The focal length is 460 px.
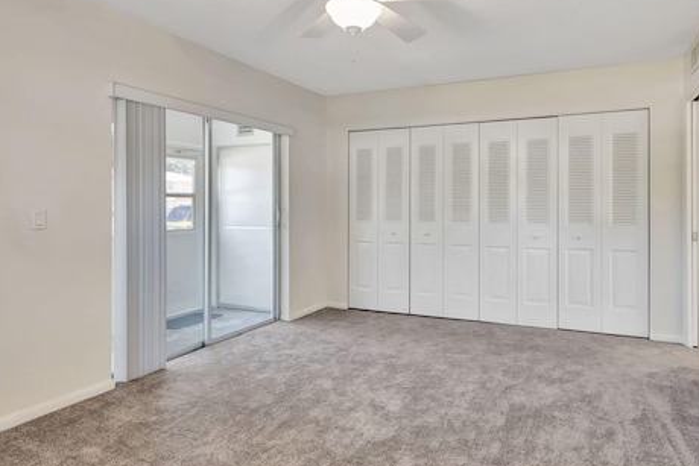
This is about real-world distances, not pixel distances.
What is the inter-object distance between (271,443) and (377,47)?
2897mm

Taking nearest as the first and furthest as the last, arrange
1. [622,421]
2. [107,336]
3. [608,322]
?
1. [622,421]
2. [107,336]
3. [608,322]

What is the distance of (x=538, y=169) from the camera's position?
428 cm

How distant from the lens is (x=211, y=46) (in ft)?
12.3

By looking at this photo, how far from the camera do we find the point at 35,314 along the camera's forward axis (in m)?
2.88

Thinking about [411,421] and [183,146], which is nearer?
[411,421]

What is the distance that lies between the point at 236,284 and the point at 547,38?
3.83 meters

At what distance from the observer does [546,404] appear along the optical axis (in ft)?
8.94

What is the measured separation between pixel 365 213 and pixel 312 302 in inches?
45.9

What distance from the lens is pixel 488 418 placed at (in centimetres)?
260

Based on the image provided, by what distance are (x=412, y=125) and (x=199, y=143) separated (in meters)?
2.18

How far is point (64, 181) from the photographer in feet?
9.76

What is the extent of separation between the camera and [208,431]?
8.60 ft

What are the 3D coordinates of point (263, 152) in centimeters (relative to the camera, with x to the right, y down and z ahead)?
(-86, -84, 480)

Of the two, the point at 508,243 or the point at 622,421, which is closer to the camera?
the point at 622,421

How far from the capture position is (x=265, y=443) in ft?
8.07

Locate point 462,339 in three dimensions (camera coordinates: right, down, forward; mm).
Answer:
(1034, 951, 4101)

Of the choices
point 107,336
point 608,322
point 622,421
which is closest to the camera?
point 622,421

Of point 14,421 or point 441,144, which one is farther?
point 441,144

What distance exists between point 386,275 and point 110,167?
117 inches

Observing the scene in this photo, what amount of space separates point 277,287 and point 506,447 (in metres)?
3.07

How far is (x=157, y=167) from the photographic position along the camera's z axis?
350cm

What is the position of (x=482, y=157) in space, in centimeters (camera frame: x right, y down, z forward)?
(138, -79, 455)
